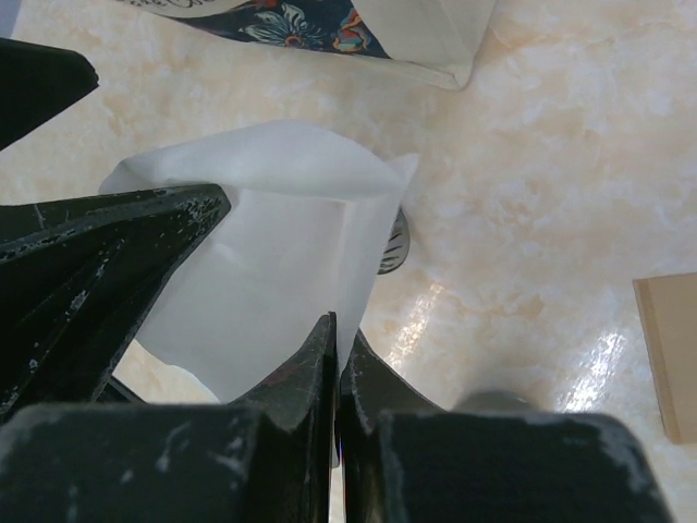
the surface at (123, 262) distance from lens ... 11 centimeters
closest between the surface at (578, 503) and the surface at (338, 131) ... the surface at (578, 503)
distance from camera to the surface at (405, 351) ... 36 centimeters
